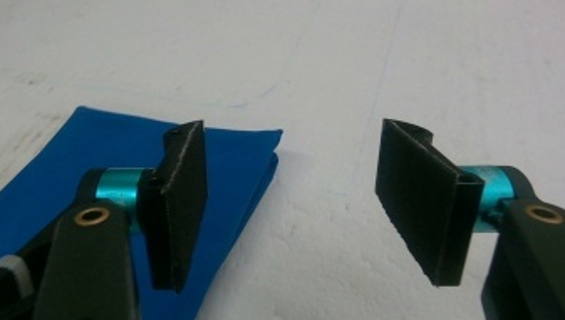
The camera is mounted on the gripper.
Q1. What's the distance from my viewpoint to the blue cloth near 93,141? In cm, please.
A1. About 24 cm.

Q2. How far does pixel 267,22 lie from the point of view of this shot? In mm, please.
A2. About 328 mm.

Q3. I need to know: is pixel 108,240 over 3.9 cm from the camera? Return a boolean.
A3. True

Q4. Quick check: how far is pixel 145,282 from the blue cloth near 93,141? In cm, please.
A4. About 12 cm.

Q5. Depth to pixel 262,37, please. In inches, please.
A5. About 12 in.

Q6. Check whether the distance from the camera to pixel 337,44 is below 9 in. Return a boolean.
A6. False

